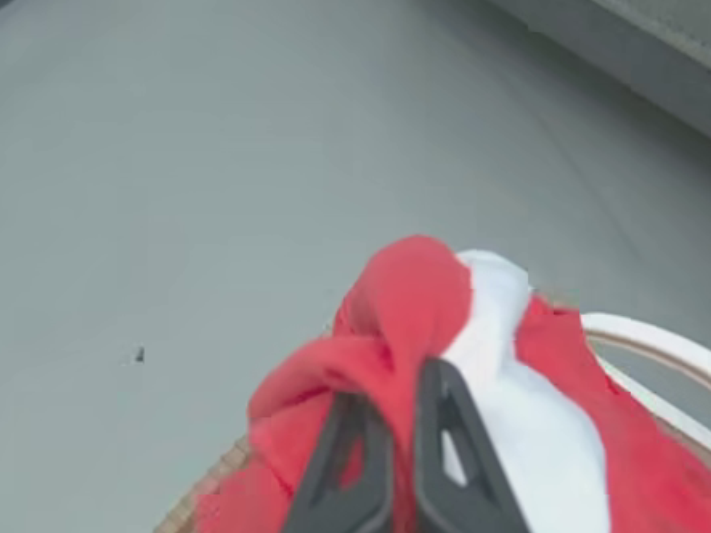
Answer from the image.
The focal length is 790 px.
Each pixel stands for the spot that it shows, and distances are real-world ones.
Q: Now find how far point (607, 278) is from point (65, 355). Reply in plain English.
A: The distance is about 33.0 centimeters.
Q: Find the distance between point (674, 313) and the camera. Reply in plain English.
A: About 45.3 centimeters.
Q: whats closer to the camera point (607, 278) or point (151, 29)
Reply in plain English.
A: That would be point (607, 278).
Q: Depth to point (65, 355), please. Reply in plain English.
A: I'd estimate 48.1 centimeters.
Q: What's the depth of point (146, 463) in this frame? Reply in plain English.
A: Depth: 44.2 centimeters.
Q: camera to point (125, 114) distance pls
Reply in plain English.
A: About 57.0 centimeters from the camera.
